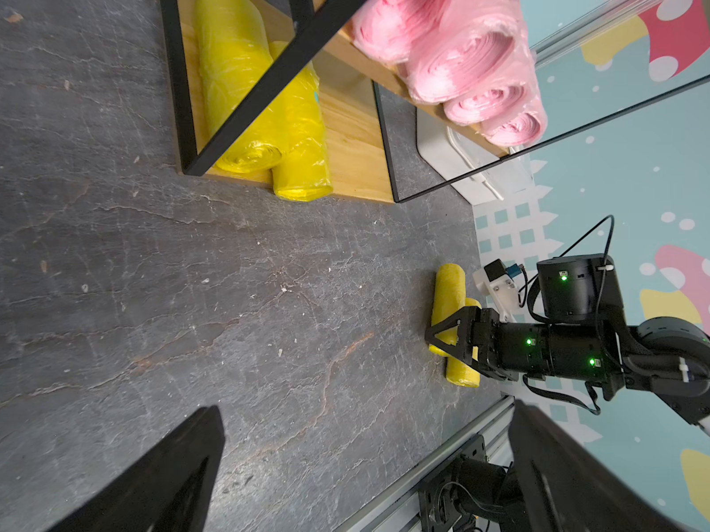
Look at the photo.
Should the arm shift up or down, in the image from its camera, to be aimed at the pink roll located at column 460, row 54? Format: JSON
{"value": "up"}
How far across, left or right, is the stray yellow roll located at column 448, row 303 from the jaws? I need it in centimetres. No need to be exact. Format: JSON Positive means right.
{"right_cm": 13}
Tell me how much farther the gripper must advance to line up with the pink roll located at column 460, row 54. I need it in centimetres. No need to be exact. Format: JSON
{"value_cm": 13}
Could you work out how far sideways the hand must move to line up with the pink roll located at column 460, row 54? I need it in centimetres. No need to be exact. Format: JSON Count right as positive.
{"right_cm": 5}
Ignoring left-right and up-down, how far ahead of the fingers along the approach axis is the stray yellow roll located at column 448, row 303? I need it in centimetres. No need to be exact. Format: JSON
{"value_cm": 31}
